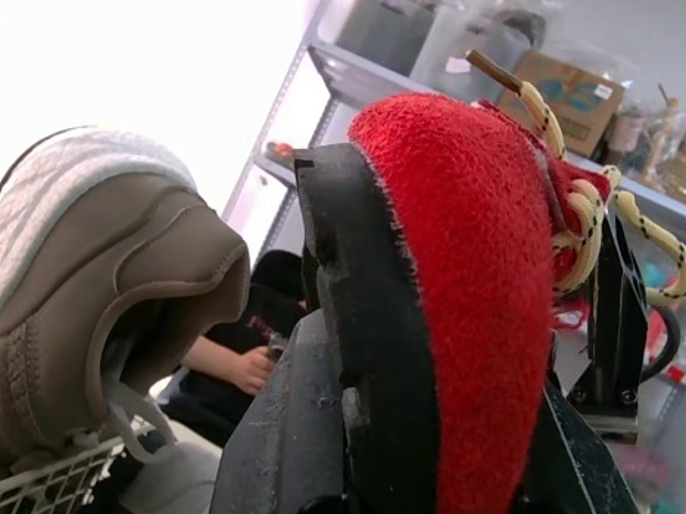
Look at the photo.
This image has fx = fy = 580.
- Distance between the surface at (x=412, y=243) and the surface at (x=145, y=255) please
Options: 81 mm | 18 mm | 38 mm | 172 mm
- 172 mm
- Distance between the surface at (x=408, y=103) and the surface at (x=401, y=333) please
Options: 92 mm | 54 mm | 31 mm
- 31 mm
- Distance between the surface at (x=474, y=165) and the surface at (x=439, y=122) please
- 8 mm.
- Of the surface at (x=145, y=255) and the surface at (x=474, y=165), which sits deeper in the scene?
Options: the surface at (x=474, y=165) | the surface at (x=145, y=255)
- the surface at (x=145, y=255)
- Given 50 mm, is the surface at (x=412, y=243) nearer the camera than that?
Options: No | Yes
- No
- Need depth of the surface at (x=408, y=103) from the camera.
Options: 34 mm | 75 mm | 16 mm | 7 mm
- 75 mm
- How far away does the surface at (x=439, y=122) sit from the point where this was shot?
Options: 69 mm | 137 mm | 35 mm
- 69 mm
